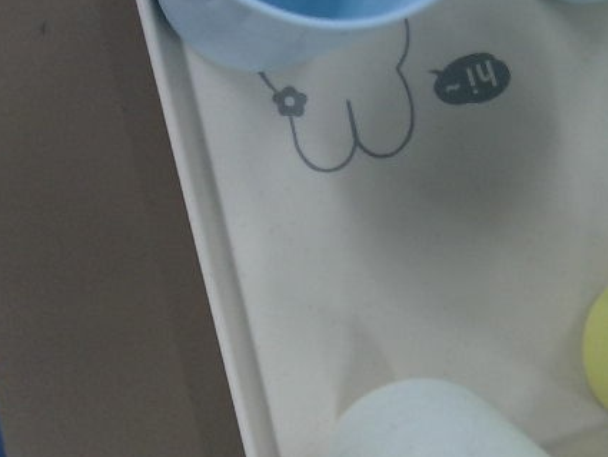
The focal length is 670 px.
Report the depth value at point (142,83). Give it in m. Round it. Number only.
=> 0.20
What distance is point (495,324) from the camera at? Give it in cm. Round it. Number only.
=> 23
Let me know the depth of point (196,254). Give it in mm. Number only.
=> 204
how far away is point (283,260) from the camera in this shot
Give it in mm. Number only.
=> 211
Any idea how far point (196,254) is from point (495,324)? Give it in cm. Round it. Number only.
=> 11
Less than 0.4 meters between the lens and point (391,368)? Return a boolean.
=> True
